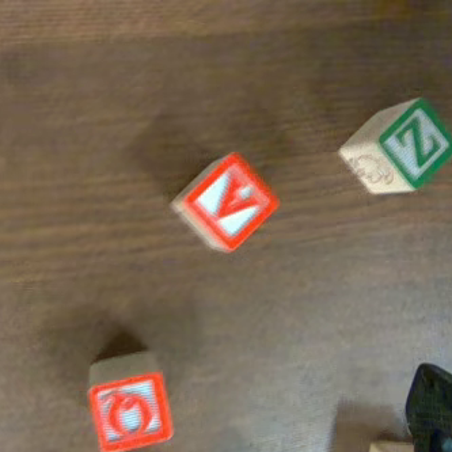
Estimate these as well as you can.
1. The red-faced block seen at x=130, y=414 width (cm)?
Around 3.2cm
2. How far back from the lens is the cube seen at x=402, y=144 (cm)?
Around 19.3cm
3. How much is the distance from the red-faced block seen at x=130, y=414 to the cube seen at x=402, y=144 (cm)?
Around 16.5cm
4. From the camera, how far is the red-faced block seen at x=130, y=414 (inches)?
Around 7.2in
